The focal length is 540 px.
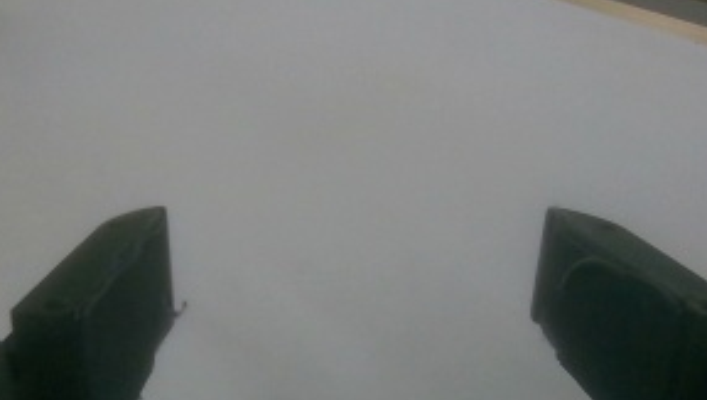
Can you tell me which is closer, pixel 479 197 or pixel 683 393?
pixel 683 393

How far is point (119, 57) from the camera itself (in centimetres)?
29.1

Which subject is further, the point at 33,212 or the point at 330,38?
the point at 330,38

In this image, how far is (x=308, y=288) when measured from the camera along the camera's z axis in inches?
7.27

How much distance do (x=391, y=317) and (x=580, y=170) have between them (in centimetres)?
12.7

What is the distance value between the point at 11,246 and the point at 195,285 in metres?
0.071

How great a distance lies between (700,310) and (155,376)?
0.452ft

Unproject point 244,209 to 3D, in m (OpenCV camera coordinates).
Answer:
(-0.044, 0.004, 0.210)

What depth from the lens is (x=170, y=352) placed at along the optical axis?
16.0 cm

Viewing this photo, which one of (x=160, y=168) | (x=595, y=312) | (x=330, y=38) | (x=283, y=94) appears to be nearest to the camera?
(x=595, y=312)

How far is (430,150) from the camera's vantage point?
0.253 m

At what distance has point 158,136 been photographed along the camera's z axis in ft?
0.791

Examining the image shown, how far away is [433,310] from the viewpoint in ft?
0.603

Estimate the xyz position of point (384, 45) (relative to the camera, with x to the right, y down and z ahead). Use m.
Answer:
(0.018, -0.095, 0.330)

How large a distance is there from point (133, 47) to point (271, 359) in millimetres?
221

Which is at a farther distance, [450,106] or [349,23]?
[349,23]

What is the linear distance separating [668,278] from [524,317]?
115 millimetres

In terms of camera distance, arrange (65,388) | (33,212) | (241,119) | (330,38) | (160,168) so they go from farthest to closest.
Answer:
(330,38), (241,119), (160,168), (33,212), (65,388)

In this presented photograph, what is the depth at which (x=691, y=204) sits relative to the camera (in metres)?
0.242

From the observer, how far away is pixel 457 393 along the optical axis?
0.530ft

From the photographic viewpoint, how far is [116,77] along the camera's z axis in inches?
10.83

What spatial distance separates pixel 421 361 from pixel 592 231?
0.094 m

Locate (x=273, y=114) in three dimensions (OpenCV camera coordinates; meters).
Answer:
(-0.040, -0.043, 0.263)
